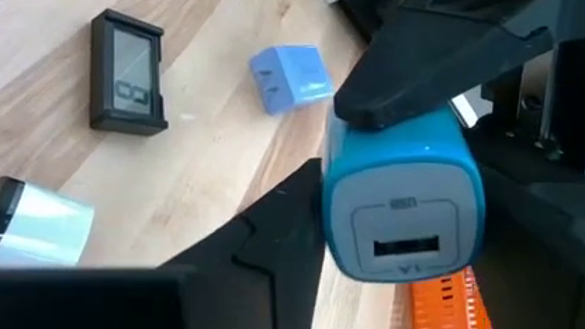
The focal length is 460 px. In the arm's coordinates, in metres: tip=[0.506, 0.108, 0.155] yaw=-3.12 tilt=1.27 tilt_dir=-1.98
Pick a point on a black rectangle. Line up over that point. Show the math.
Black rectangle: pixel (423, 245)
Spot straight below the gripper: (53, 300)
Gap right in the image ≈ -0.006 m, after correcting for the viewing angle (in raw pixels, the point is right of the landing spot)
Gap up in the image ≈ -0.021 m, after correcting for the viewing angle (in raw pixels, the point is above the landing spot)
Image right, in the arm's axes = (cos(yaw), sin(yaw)) = (cos(-3.12), sin(-3.12)) = (-1.000, -0.022)
Image up, in the arm's axes = (-sin(yaw), cos(yaw)) = (0.022, -1.000)
Move = gap right × image right + gap up × image up = -0.006 × (-1.000, -0.022) + (-0.021) × (0.022, -1.000) = (0.006, 0.021) m
New position = tip + move = (0.506, 0.108) + (0.006, 0.021) = (0.512, 0.129) m
Length of the move = √(0.006² + 0.021²) = 0.022 m
Already lined up (within 0.02 m)? 0.022 ≥ 0.02, so no
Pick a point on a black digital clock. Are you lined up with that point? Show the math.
Black digital clock: pixel (127, 40)
Spot straight below the gripper: (53, 300)
Gap right in the image ≈ -0.021 m, after correcting for the viewing angle (in raw pixels, the point is right of the landing spot)
Gap up in the image ≈ 0.126 m
Image right, in the arm's axes = (cos(yaw), sin(yaw)) = (cos(-3.12), sin(-3.12)) = (-1.000, -0.022)
Image up, in the arm's axes = (-sin(yaw), cos(yaw)) = (0.022, -1.000)
Move = gap right × image right + gap up × image up = -0.021 × (-1.000, -0.022) + 0.126 × (0.022, -1.000) = (0.024, -0.126) m
New position = tip + move = (0.506, 0.108) + (0.024, -0.126) = (0.530, -0.018) m
Length of the move = √(0.024² + (-0.126)²) = 0.128 m
Lined up (within 0.02 m)? 0.128 ≥ 0.02, so no
